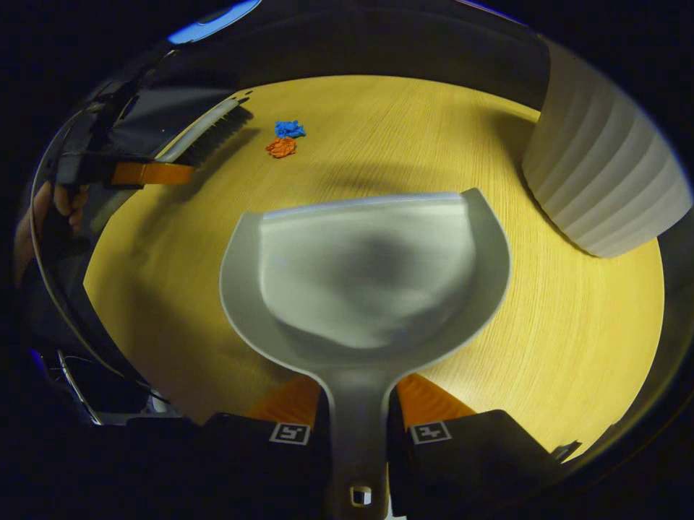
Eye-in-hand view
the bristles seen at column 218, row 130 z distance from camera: 0.201 metres
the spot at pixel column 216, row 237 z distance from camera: 0.222 metres
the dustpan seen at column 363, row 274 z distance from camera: 0.161 metres
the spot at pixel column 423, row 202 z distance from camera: 0.166 metres
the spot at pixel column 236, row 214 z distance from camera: 0.228 metres
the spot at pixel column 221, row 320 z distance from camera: 0.185 metres
